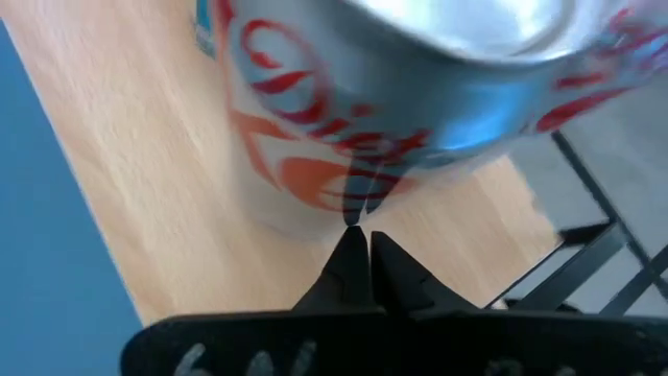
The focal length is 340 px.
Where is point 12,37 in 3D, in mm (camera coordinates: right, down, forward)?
(-137, -64, 141)

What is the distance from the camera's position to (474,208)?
15.1 centimetres

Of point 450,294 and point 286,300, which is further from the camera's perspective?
point 286,300

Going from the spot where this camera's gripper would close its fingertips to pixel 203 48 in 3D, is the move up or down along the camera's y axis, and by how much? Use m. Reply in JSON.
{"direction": "up", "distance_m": 0.083}

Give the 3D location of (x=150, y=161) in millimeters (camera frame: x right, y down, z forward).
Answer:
(-73, -11, 132)

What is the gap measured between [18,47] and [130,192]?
0.08 m

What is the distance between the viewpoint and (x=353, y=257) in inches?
3.27

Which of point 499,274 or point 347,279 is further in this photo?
point 499,274

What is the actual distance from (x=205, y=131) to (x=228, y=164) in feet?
0.06

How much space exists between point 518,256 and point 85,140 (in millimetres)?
186

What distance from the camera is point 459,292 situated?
0.14 meters

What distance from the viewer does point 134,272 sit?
0.12 m

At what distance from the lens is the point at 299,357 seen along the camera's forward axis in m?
0.04

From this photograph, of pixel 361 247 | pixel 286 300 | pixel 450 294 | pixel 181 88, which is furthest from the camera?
pixel 181 88

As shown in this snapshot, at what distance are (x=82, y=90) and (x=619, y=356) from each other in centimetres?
18.1

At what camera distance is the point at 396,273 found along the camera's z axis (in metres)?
0.08

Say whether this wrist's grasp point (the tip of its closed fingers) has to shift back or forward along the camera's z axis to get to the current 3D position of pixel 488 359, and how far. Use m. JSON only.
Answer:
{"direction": "back", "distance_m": 0.071}

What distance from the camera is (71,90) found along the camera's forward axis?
138mm

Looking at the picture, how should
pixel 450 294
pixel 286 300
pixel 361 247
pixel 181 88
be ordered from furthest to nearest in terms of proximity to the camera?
1. pixel 181 88
2. pixel 286 300
3. pixel 361 247
4. pixel 450 294

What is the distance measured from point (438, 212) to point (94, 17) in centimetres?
17.7

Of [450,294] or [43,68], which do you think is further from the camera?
[43,68]

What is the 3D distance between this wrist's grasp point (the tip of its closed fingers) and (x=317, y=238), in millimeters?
31

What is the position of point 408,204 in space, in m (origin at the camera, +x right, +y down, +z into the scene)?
(0.031, 0.007, 0.149)

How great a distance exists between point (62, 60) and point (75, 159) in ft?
0.15

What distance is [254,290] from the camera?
0.12 meters

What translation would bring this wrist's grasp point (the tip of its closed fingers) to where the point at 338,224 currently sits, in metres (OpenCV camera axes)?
(-0.010, -0.004, 0.028)

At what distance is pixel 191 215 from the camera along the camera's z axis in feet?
0.41
